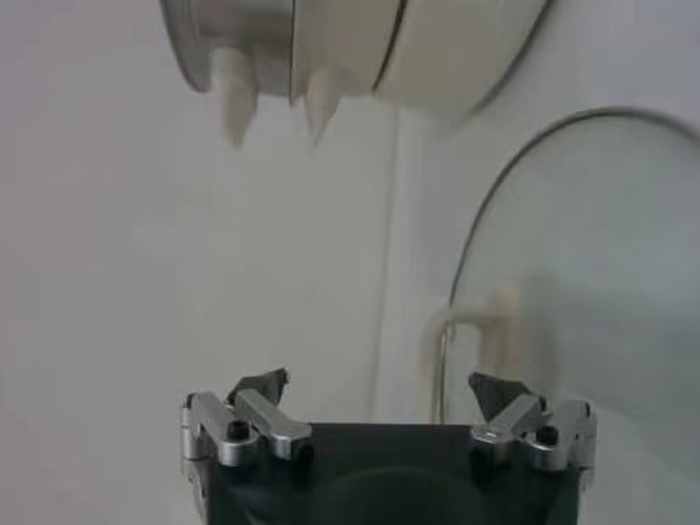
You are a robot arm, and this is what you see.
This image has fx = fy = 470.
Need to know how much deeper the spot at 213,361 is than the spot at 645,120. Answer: ~43.1 cm
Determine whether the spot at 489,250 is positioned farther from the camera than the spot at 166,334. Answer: no
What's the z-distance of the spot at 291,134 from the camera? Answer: ~64.1 cm
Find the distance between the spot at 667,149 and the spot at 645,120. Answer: ~2.0 cm
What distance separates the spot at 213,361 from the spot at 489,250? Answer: ~43.2 cm
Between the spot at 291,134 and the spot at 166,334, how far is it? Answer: ~31.4 cm
